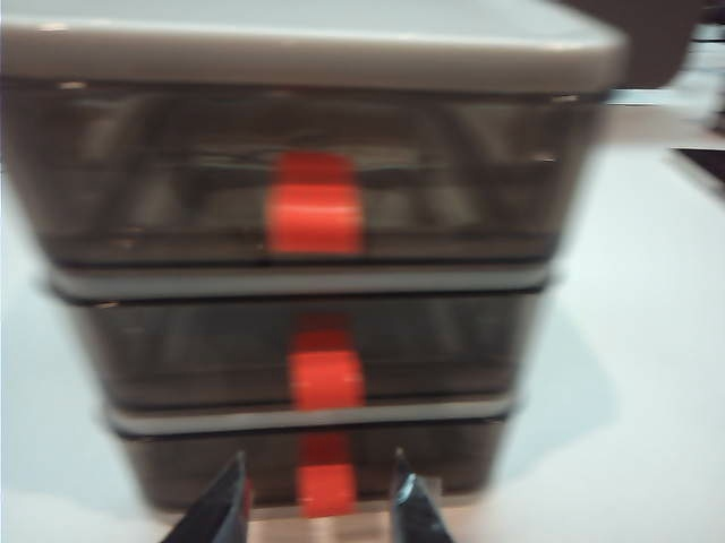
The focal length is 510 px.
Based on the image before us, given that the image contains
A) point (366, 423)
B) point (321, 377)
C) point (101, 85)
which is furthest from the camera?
point (366, 423)

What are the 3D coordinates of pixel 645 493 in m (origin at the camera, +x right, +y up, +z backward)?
(0.105, -0.085, -0.199)

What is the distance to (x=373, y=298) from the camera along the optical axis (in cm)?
13.2

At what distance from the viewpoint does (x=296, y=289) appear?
5.02 inches

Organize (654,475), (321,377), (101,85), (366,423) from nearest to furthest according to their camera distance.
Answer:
1. (101,85)
2. (321,377)
3. (366,423)
4. (654,475)

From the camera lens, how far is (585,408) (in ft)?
0.765

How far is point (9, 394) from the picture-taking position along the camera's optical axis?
0.222 meters

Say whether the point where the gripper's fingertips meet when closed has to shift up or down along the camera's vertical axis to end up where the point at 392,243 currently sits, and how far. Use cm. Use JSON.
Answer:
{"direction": "up", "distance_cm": 4.5}

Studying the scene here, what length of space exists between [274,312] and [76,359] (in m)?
0.160

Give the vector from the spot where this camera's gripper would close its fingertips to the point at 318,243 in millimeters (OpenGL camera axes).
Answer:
(-1, 44, -7)

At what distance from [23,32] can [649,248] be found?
0.369 meters

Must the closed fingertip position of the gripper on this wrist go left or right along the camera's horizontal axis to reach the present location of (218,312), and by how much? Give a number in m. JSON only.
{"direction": "left", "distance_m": 0.030}

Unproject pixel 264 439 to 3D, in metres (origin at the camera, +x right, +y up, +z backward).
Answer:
(-0.033, -0.052, -0.160)

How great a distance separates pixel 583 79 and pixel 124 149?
0.094 meters

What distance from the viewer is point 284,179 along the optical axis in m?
0.108

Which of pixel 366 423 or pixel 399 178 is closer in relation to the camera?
pixel 399 178

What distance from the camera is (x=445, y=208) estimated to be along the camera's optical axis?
12.0 centimetres

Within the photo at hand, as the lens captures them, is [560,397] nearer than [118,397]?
No

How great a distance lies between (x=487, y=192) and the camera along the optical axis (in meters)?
0.119

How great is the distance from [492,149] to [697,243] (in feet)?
1.068

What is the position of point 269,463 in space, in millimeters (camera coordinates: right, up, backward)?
(-33, -62, -167)

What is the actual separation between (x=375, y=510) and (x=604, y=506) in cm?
8.6

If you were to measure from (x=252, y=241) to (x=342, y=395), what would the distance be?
4.5 centimetres

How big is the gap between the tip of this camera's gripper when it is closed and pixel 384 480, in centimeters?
9.3

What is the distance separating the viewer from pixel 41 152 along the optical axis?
0.340ft

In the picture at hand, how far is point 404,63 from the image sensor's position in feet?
0.329

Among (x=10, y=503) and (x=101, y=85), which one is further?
(x=10, y=503)
